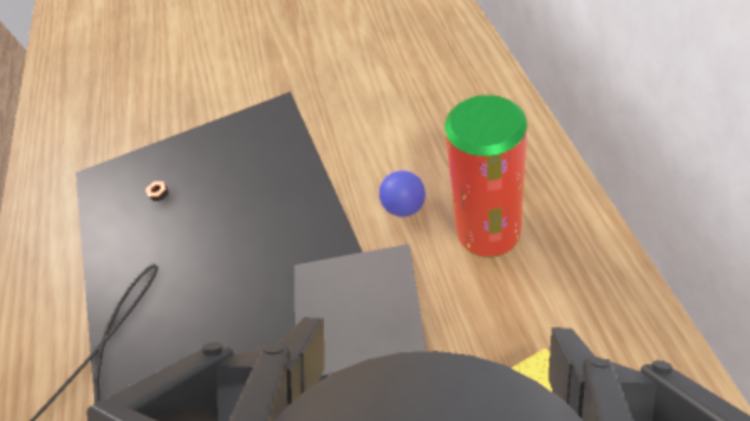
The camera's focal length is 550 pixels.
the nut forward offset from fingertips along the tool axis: 342 mm.
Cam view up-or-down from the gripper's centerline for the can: Up.
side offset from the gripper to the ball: 33 mm to the left.
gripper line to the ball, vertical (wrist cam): 5 mm up.
